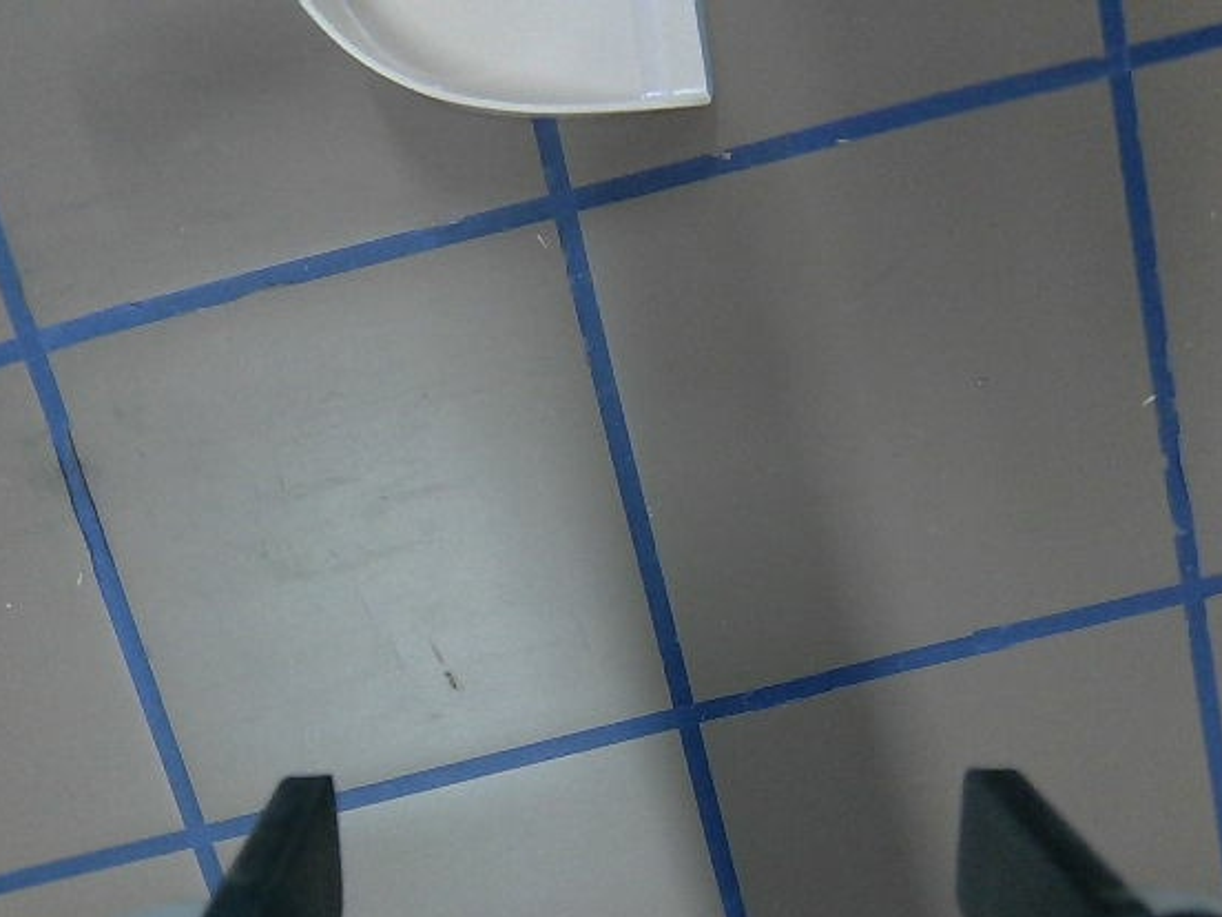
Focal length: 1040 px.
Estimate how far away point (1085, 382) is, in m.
0.454
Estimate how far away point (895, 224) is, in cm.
44.1
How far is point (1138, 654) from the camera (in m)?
0.478
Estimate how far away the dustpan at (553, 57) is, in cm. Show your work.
True span ≈ 14.2 cm
Endpoints: (357, 57), (705, 57)
Apparent span = 705 - 357 = 348 px
Distance = focal length × true span / apparent span = 1040 × 14.2 / 348 = 42.4 cm
